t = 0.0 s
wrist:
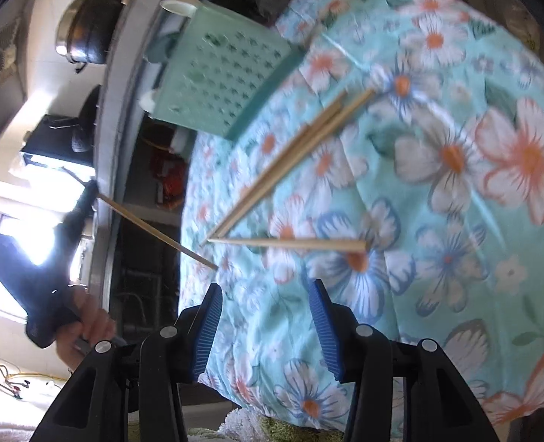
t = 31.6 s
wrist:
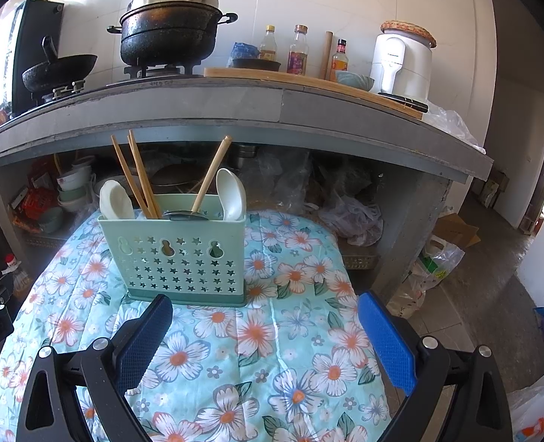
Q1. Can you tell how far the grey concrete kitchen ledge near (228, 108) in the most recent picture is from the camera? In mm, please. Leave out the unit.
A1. 325

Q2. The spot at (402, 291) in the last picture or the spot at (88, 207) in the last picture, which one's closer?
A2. spot at (88, 207) in the last picture

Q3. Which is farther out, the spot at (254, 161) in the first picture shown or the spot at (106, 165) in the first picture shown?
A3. spot at (106, 165) in the first picture shown

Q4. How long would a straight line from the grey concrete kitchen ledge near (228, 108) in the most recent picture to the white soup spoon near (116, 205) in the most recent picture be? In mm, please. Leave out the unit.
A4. 219

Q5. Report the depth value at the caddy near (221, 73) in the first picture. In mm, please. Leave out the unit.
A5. 236

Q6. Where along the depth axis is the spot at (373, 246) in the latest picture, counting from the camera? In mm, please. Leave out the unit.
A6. 677

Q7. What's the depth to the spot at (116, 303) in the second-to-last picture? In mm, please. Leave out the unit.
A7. 1091

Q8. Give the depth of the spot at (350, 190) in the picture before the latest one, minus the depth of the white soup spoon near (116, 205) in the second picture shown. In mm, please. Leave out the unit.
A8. -118

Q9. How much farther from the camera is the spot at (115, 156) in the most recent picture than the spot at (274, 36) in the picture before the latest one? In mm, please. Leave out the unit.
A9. 666

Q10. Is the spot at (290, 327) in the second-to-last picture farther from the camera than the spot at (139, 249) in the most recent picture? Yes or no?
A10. No

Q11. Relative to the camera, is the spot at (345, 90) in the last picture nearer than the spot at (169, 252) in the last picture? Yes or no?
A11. No

